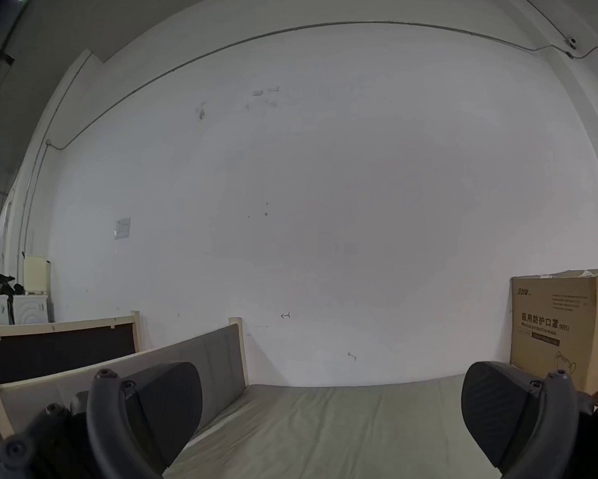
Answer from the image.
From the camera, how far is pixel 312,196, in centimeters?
124.0

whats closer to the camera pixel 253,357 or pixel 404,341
pixel 404,341

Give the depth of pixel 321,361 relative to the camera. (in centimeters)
108.6

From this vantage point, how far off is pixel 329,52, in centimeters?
141.9

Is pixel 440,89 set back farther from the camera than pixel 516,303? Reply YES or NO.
YES.

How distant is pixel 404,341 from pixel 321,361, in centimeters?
44.2

